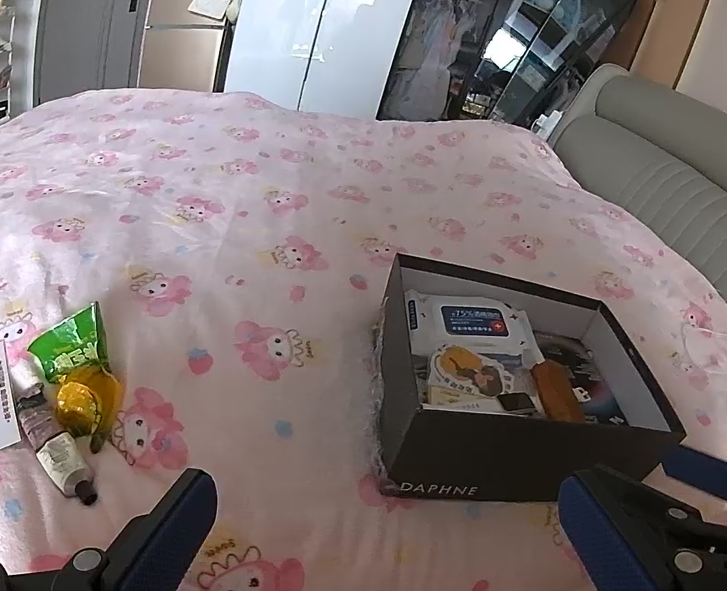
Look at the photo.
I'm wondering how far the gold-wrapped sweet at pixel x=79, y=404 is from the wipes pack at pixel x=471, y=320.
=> Approx. 40.1 cm.
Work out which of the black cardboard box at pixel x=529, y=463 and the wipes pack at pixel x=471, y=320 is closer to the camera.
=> The black cardboard box.
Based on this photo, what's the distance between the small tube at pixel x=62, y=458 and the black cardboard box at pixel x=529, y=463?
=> Approx. 38.4 cm.
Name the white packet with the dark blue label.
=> A pack of wipes
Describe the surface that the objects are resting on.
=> They are on a bed with a pink cover printed with cartoon characters and strawberries.
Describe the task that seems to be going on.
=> The gripper seems to be picking up or sorting small items, perhaps into or out of the box.
